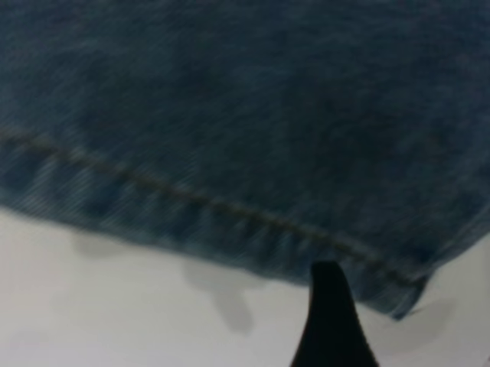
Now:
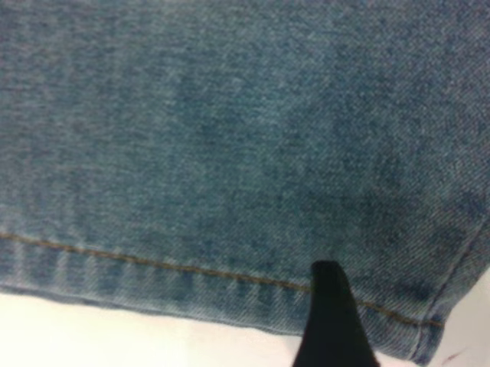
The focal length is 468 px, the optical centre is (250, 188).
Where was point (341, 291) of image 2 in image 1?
on the gripper
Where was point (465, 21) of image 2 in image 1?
out of view
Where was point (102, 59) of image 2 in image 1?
out of view
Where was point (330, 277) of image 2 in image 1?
on the gripper
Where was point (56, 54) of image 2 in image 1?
out of view
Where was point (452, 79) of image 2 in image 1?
out of view
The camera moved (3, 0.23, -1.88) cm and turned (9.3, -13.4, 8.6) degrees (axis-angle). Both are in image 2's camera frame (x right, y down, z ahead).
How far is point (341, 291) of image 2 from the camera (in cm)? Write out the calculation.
Same point in image 1: it moves with the camera, so can't triangulate
Depth by eye: about 10.7 cm
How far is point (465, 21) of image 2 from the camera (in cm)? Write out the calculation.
Same point in image 1: out of view, so can't triangulate
Depth by eye: about 10.4 cm
